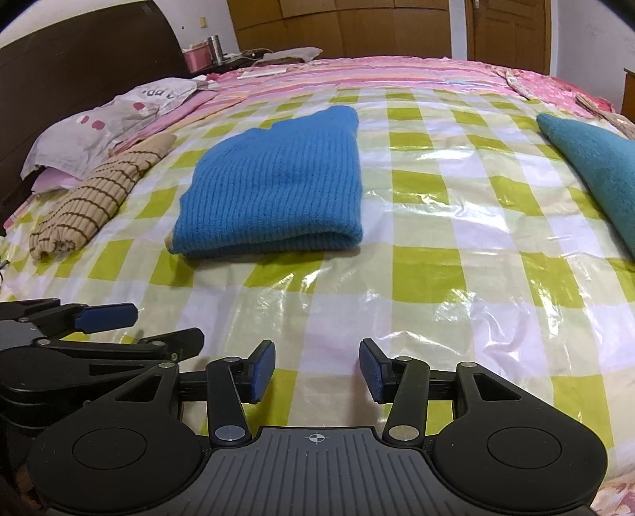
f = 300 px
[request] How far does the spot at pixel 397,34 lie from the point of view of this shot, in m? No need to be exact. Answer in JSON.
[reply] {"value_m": 1.64}
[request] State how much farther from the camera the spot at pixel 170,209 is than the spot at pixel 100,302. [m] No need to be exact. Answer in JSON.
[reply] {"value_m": 0.09}
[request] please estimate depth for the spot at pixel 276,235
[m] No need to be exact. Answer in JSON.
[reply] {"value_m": 0.23}
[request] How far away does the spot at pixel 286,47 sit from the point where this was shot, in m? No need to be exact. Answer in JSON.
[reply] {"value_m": 1.86}
